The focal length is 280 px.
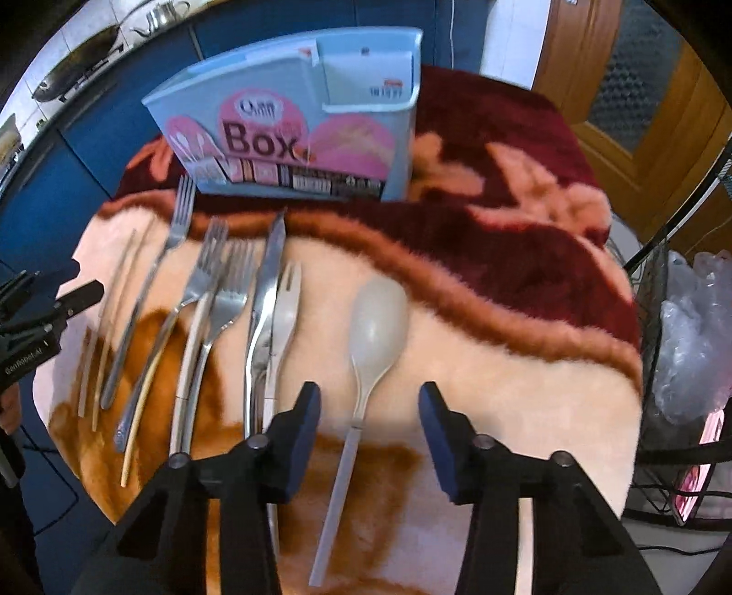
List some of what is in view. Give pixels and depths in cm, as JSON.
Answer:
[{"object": "grey spoon", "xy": [378, 316], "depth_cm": 14.3}]

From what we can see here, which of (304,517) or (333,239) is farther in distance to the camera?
(333,239)

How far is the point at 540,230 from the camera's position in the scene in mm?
153

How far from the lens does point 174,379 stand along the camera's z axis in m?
0.140

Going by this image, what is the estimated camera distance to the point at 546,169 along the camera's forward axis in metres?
0.181

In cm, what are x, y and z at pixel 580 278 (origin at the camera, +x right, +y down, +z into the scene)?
(13.9, -2.5, 14.2)

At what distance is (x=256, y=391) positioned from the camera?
0.422 ft

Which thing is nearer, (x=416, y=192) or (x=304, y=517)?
(x=304, y=517)

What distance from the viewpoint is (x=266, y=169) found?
162 mm

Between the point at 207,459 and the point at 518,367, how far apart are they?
0.143 metres

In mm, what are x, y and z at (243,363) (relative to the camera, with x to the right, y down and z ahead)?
(-67, 25, 141)

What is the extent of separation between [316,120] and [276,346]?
0.403 feet

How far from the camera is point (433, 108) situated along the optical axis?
0.726 ft

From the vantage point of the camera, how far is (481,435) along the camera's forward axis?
7.7cm

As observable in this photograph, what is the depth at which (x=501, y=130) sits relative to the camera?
0.205m

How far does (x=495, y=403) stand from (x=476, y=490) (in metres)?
0.071

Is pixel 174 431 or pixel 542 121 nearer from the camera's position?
pixel 174 431

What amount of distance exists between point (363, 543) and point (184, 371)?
133 millimetres
